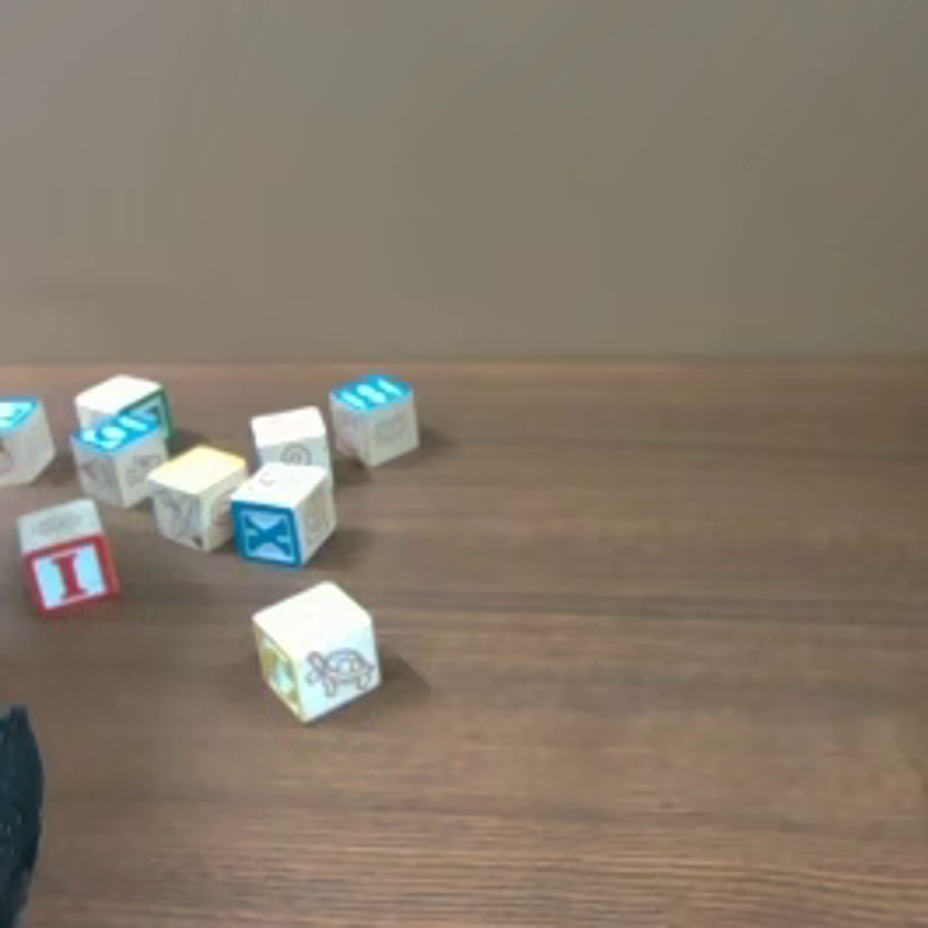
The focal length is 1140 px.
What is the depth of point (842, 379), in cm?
60.6
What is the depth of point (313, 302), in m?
0.645
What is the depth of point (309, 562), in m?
0.463
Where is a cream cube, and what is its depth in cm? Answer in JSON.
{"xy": [197, 485], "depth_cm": 46.7}
